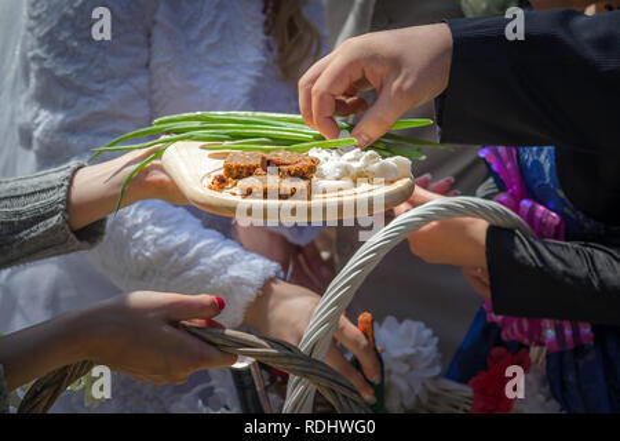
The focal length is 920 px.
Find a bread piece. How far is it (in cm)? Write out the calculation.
Location: (273, 188)
Endpoints: (237, 186), (309, 189)
Apparent size = sqrt((309 - 237)**2 + (189 - 186)**2) = 72 px
Real size ~ 6.9 cm
Depth = focal length * real size / apparent size = 920 * 6.9 / 72 = 88.2 cm
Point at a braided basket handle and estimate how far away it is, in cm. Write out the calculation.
Location: (228, 345)
Endpoints: (29, 389), (341, 375)
Apparent size = sqrt((341 - 29)**2 + (389 - 375)**2) = 312 px
Real size ~ 32.2 cm
Depth = focal length * real size / apparent size = 920 * 32.2 / 312 = 94.9 cm
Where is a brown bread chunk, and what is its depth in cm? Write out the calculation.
Location: (292, 164)
Endpoints: (267, 159), (316, 168)
Apparent size = sqrt((316 - 267)**2 + (168 - 159)**2) = 50 px
Real size ~ 4.9 cm
Depth = focal length * real size / apparent size = 920 * 4.9 / 50 = 90.2 cm
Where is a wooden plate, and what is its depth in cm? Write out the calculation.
Location: (269, 210)
Endpoints: (164, 168), (407, 199)
Apparent size = sqrt((407 - 164)**2 + (199 - 168)**2) = 245 px
Real size ~ 23.1 cm
Depth = focal length * real size / apparent size = 920 * 23.1 / 245 = 86.7 cm
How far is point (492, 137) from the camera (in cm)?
102.7
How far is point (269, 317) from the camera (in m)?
1.242
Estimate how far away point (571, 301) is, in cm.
120.5
